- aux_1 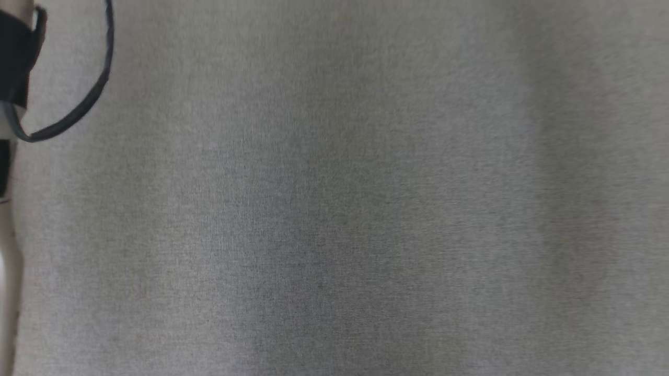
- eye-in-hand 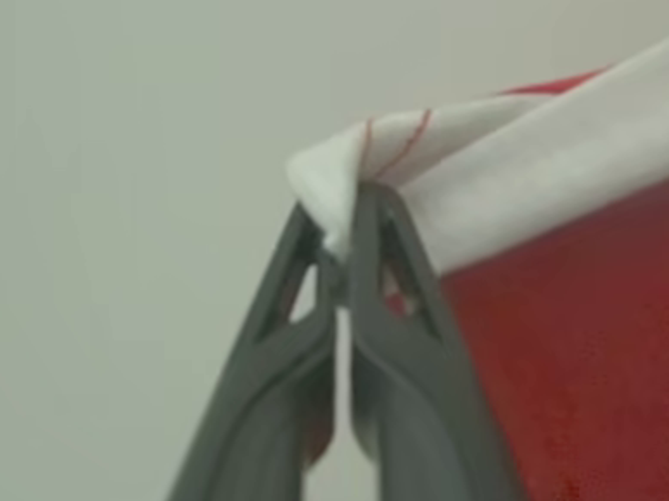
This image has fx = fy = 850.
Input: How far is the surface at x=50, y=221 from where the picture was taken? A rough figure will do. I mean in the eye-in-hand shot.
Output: about 34 cm
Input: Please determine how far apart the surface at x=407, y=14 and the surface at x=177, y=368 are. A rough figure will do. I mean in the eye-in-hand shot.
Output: about 17 cm
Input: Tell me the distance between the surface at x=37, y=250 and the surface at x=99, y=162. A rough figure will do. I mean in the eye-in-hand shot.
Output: about 4 cm
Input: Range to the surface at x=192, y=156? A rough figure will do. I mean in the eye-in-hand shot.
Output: about 34 cm
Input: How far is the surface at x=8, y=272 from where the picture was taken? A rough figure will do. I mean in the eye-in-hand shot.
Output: about 34 cm
